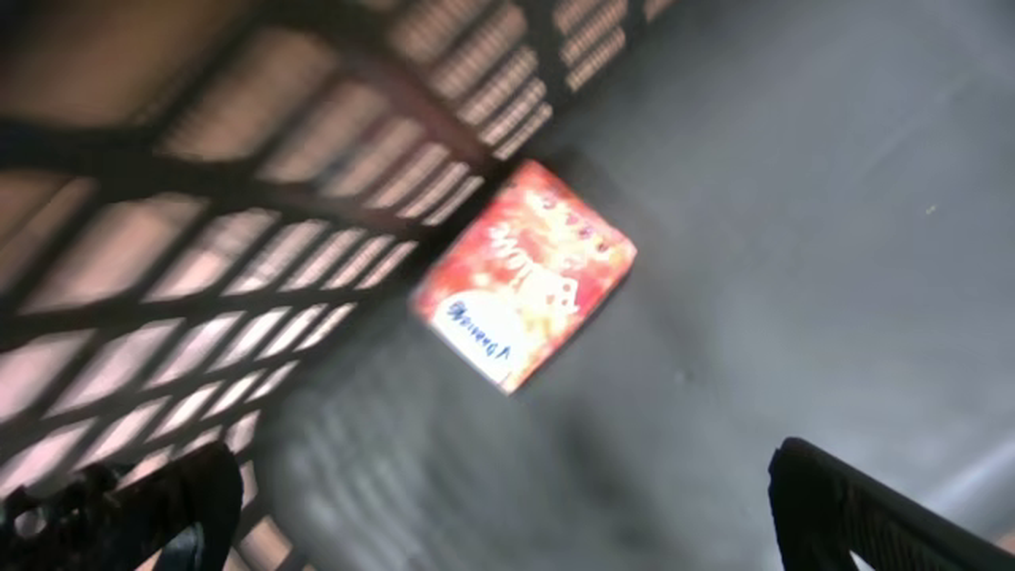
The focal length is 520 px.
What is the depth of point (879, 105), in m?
0.200
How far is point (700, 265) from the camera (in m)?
0.213
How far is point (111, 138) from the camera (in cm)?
7.4
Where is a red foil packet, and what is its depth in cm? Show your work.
Location: (527, 275)
Opposite edges: (458, 351), (586, 206)
Span in pixels = sqrt((586 - 458)**2 + (351 - 206)**2) = 193 px
Actual span ~ 7.3 cm
Distance from the camera = focal length * actual span / span in pixels = 520 * 7.3 / 193 = 19.7 cm
